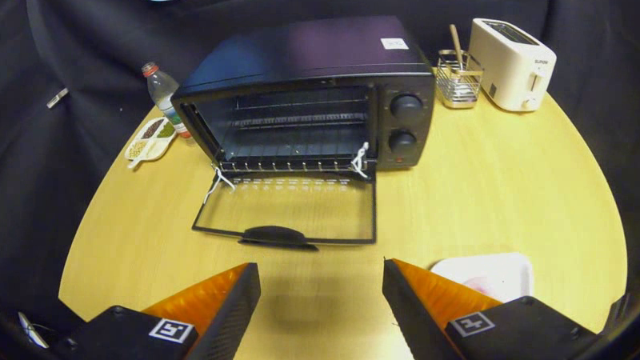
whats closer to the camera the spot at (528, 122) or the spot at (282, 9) The spot at (528, 122)
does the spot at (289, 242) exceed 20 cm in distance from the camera Yes
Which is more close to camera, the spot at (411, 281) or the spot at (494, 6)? The spot at (411, 281)
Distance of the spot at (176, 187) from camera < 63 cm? Yes
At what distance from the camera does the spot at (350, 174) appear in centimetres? Approx. 39.9 cm
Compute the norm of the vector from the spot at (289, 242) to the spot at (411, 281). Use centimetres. Approx. 24.4 cm
